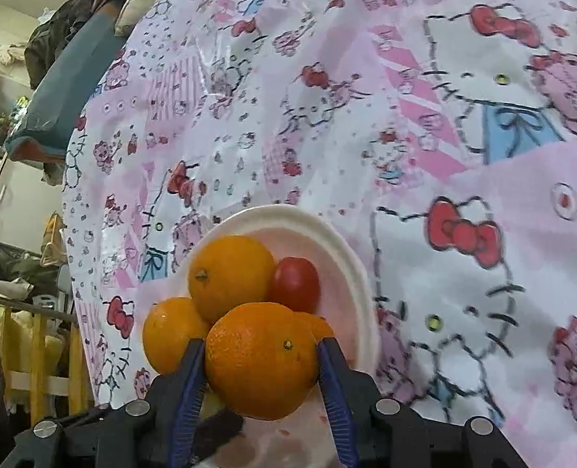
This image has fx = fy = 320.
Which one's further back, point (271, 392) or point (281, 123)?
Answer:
point (281, 123)
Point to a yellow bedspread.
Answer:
Yellow bedspread not visible
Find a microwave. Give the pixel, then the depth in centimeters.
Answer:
Not in frame
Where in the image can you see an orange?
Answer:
(263, 359)
